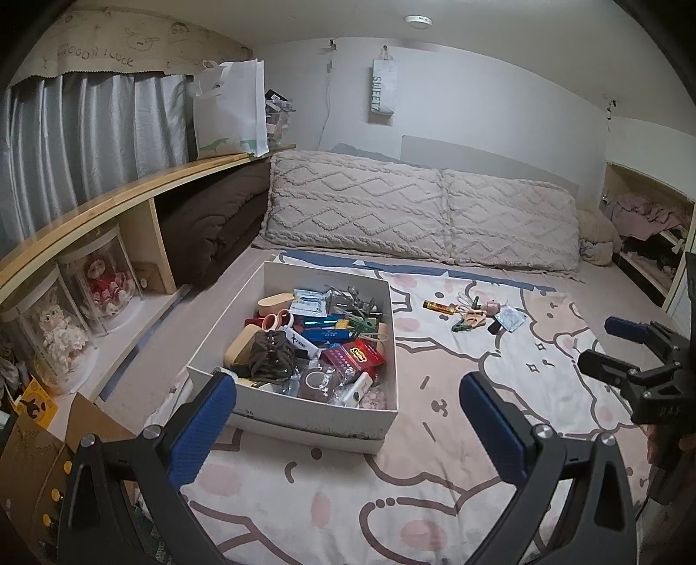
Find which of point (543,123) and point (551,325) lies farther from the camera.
Point (543,123)

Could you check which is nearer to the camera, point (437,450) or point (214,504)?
Point (214,504)

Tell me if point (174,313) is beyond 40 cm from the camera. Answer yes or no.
Yes

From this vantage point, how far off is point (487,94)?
About 94.2 cm

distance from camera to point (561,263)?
About 84.7 cm

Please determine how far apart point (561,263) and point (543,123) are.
About 86.9 cm

